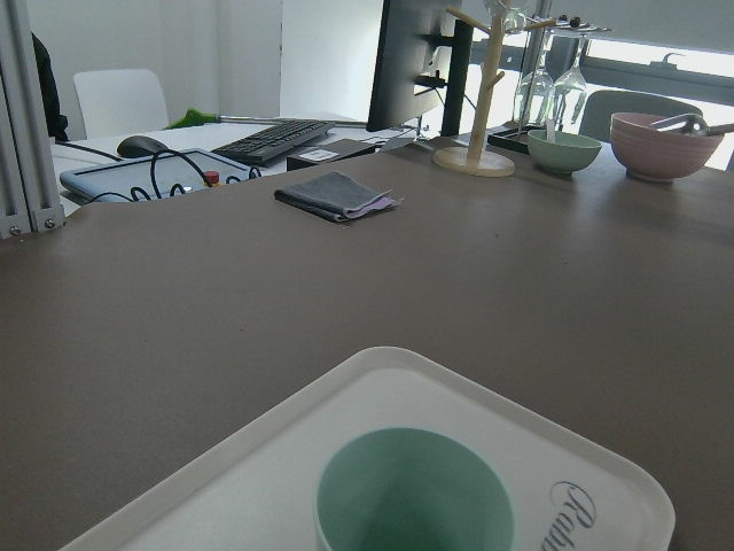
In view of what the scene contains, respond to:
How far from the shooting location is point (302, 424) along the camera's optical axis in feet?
1.116

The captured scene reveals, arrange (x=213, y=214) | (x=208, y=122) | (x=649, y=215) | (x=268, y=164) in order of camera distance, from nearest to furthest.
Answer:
1. (x=213, y=214)
2. (x=649, y=215)
3. (x=268, y=164)
4. (x=208, y=122)

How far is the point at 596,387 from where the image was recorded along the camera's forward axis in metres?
0.409

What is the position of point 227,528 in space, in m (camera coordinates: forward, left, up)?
(0.270, 0.071, -0.126)

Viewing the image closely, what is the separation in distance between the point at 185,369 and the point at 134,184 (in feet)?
2.135

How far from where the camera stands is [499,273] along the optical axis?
0.572m

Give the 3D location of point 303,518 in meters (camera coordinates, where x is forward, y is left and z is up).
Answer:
(0.279, 0.034, -0.125)

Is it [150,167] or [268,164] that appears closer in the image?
[150,167]

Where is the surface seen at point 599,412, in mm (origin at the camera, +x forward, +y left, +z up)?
(383, -166, -96)

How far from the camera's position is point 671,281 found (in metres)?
0.596

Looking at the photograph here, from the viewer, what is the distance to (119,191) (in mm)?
890

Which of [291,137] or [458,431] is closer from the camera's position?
[458,431]

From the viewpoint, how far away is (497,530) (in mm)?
199

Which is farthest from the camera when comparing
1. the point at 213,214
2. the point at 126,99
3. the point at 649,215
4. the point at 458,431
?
the point at 126,99

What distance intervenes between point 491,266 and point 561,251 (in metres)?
0.116

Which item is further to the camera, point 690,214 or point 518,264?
point 690,214

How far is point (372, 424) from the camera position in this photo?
34.6cm

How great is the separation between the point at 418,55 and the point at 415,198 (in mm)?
459

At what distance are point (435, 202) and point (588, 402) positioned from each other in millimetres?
424

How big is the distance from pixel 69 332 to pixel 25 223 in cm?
19.5

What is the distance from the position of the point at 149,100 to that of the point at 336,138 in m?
1.018

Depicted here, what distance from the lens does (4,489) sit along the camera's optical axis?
0.280 meters

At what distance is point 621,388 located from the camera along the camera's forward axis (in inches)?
16.15
